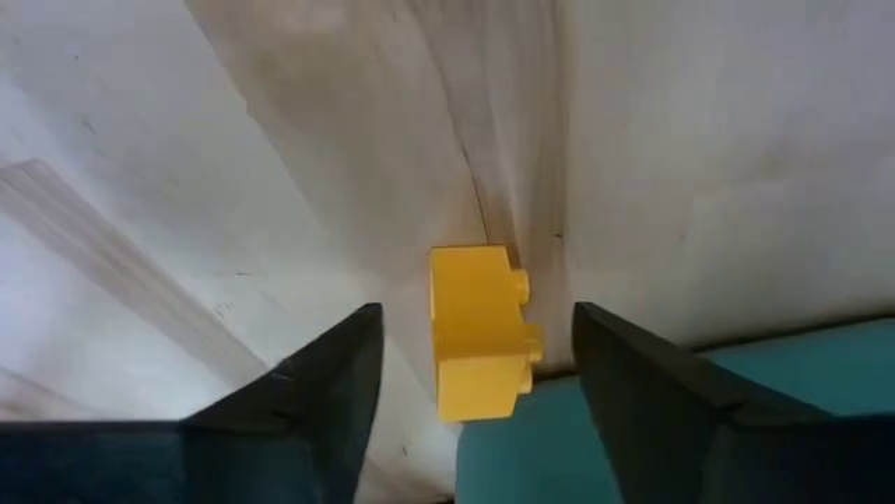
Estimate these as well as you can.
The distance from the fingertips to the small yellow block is 0.011 m.
